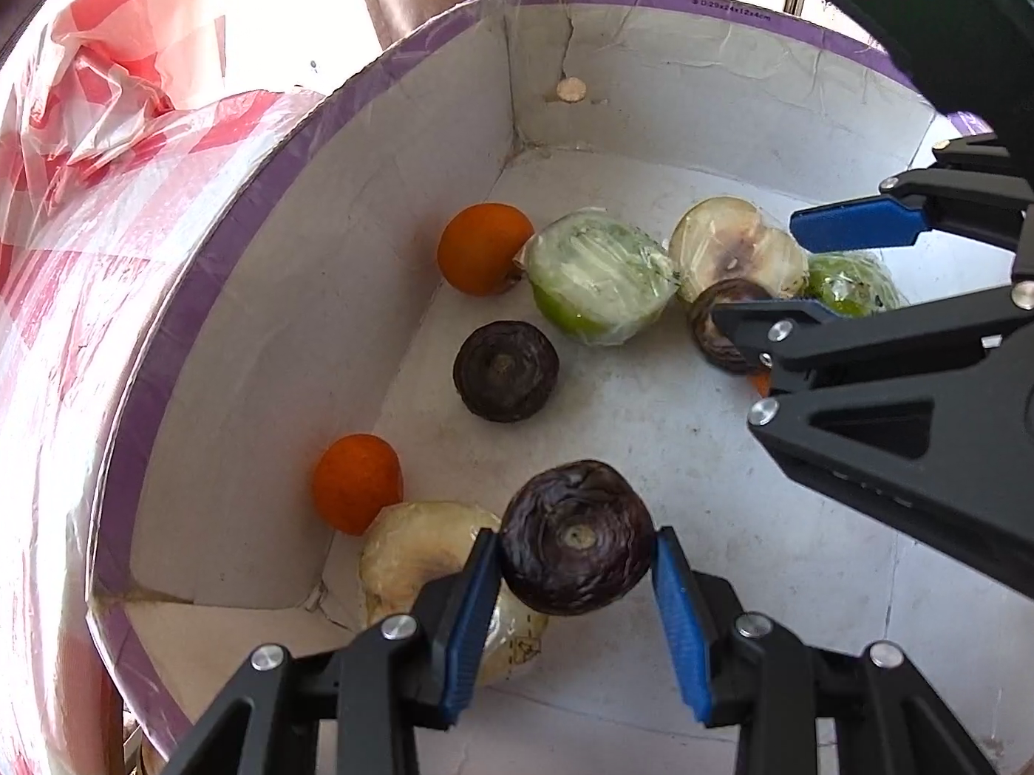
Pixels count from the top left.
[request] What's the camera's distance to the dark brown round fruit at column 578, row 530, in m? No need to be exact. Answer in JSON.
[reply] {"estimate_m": 0.11}
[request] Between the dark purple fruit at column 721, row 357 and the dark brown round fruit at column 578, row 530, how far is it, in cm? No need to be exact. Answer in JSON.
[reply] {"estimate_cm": 9}
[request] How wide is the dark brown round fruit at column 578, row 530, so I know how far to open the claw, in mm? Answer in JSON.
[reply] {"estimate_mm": 39}
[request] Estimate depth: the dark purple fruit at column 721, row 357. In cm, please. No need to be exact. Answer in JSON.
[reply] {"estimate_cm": 16}
